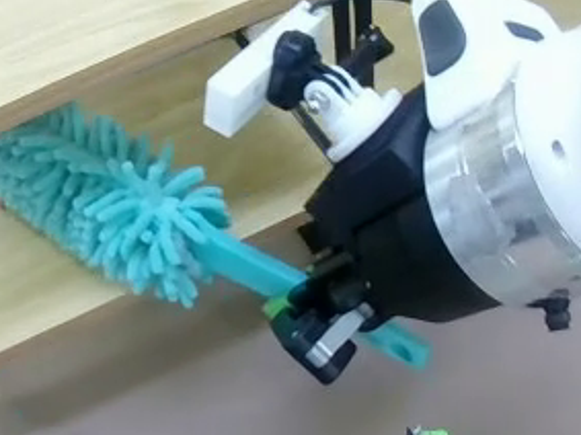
**Question:** Which sits further from the lens, point x=138, y=413 or point x=60, y=87?
**Answer:** Point x=138, y=413.

**Question:** Which sits further from the lens, point x=360, y=206 or point x=267, y=397?
**Answer:** Point x=267, y=397.

**Question:** Which sits further from the lens, point x=17, y=304 or point x=113, y=374?
**Answer:** Point x=113, y=374.

